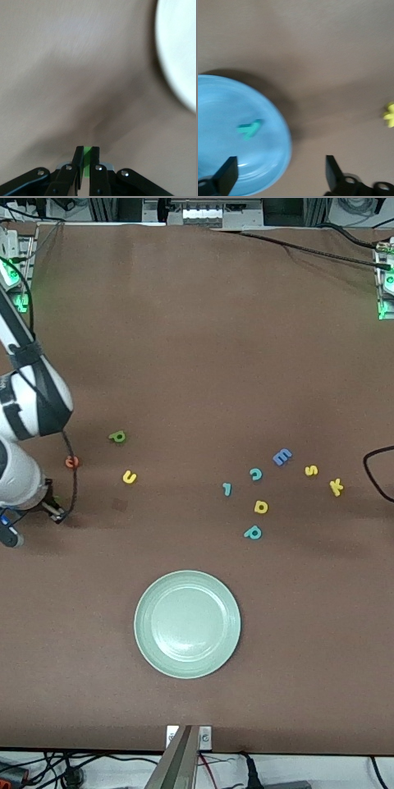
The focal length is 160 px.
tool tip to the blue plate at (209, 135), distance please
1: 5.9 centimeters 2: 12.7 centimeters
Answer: 2
